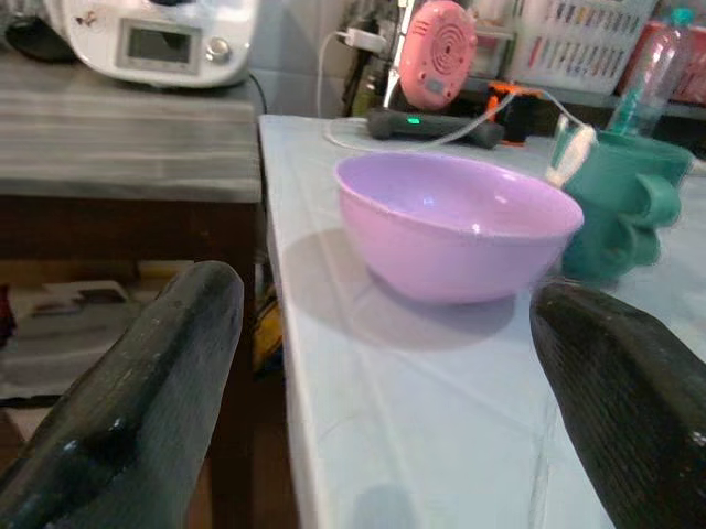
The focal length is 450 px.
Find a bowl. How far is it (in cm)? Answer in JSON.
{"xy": [455, 230], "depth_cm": 18.9}
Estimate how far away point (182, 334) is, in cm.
6.8
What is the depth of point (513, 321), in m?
0.259
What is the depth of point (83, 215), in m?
0.372
